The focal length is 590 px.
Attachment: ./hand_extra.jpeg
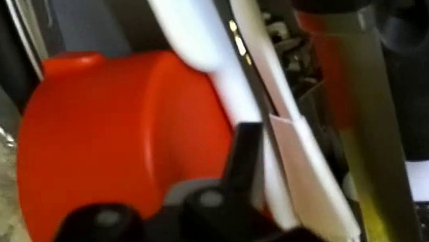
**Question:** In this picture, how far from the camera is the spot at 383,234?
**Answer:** 9.3 inches

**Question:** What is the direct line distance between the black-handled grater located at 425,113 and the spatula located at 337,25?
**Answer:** 2.1 inches

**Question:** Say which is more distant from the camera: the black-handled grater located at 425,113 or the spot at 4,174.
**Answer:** The spot at 4,174

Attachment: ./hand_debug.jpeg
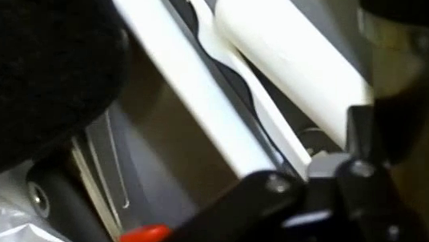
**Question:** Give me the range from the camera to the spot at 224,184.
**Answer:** 11.3 inches

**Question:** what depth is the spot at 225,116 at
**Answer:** 10.2 inches

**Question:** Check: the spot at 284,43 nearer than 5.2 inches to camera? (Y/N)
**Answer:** N

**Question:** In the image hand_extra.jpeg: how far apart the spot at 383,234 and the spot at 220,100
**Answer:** 3.4 inches

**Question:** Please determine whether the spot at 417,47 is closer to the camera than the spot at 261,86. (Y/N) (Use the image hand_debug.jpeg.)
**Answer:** Y

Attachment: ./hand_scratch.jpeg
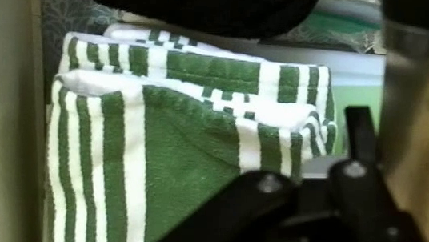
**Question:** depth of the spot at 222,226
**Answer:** 4.3 inches

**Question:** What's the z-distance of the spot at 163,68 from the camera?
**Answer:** 14.0 inches

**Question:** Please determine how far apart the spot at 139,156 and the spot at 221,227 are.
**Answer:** 9.9 inches

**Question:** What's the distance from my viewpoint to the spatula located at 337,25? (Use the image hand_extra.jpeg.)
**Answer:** 6.8 inches

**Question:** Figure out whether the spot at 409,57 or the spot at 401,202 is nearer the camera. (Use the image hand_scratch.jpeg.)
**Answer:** The spot at 409,57

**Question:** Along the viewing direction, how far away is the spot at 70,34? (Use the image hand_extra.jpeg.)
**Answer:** 9.5 inches

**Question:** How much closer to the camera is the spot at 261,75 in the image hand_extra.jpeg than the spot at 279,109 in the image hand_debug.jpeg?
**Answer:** 1.6 inches

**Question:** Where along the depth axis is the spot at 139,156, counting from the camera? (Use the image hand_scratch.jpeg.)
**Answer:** 14.0 inches

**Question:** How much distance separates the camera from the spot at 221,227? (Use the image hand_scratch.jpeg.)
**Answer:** 4.2 inches

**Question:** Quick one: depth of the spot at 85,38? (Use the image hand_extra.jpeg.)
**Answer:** 9.6 inches

